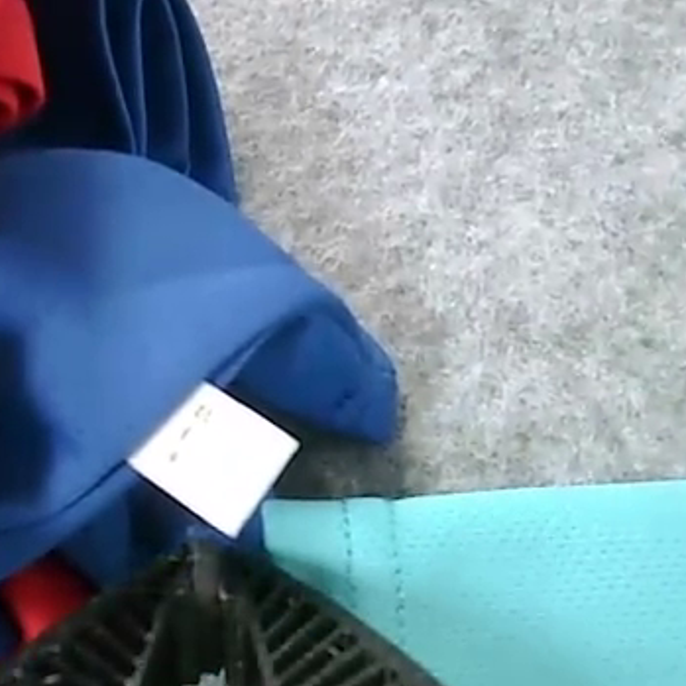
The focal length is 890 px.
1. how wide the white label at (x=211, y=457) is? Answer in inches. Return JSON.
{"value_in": 0.6}
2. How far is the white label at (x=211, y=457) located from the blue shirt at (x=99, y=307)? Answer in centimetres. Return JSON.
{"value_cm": 2.4}
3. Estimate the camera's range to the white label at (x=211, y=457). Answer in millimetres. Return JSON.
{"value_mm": 108}
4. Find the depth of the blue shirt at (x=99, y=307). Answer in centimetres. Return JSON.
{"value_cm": 11.4}
